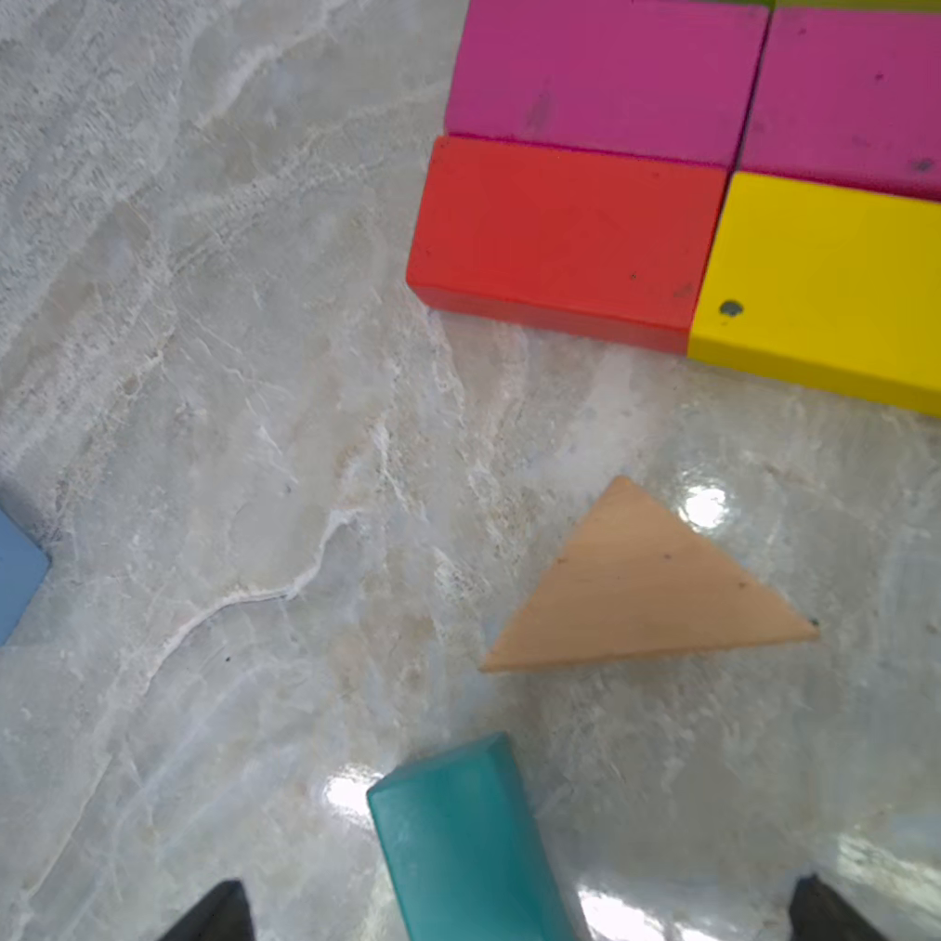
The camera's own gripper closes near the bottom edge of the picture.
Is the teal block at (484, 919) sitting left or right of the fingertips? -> From what I can see, left.
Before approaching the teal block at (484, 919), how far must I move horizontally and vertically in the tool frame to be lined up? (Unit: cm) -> Move 1.0 cm left and 2.9 cm down.
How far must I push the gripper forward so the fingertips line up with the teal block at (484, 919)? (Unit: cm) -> Something like 2.0 cm.
